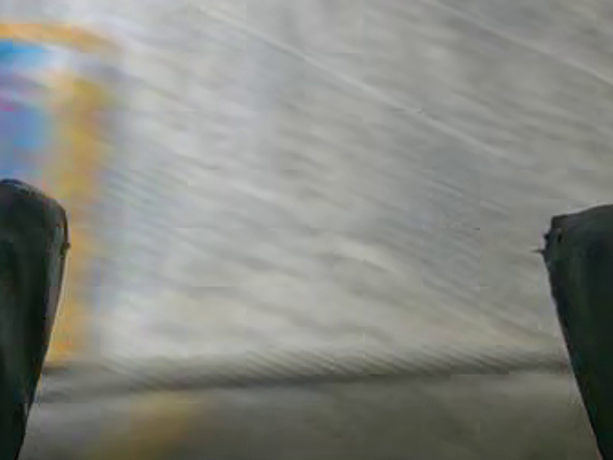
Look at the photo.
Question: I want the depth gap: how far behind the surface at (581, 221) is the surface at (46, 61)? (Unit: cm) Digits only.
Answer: 24

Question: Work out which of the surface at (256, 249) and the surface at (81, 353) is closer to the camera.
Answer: surface at (81, 353)

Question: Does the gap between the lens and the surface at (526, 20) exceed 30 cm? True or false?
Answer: true

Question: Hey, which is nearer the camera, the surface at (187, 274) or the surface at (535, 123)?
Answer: surface at (187, 274)

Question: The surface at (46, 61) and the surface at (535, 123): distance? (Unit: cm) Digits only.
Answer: 26

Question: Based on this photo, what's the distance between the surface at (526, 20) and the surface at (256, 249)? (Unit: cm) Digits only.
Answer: 28

